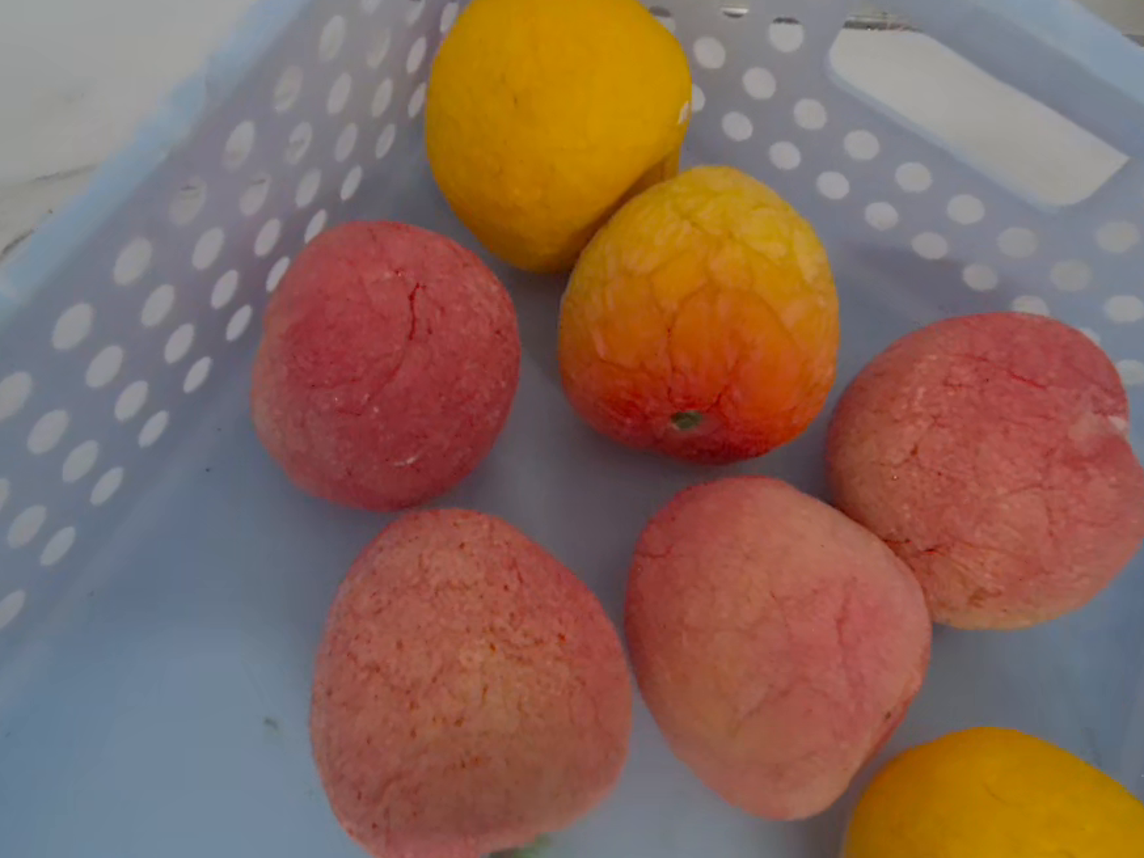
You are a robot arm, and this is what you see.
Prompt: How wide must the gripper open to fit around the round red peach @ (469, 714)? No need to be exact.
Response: The round red peach @ (469, 714): about 5 cm.

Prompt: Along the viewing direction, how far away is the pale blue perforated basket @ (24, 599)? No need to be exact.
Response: Depth: 18 cm.

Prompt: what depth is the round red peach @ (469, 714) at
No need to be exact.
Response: 14 cm, roughly.

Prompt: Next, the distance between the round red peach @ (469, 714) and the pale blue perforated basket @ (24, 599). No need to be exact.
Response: My estimate is 10 cm.

